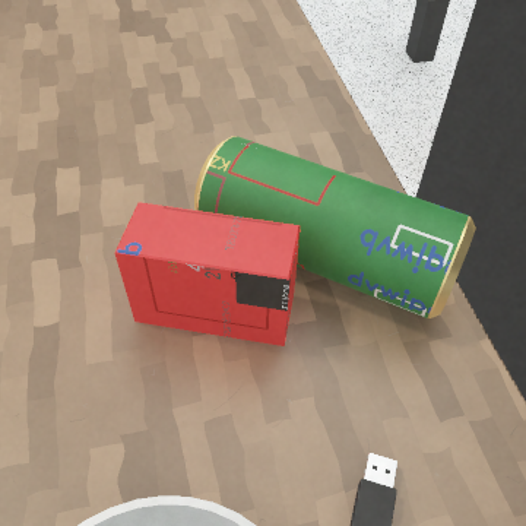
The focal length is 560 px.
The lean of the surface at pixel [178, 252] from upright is 89 degrees.
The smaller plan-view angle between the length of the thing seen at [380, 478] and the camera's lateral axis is 72 degrees.
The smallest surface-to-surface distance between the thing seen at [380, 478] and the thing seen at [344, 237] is 7 cm.
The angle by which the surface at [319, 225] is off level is 49 degrees.
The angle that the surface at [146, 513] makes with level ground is 61 degrees.
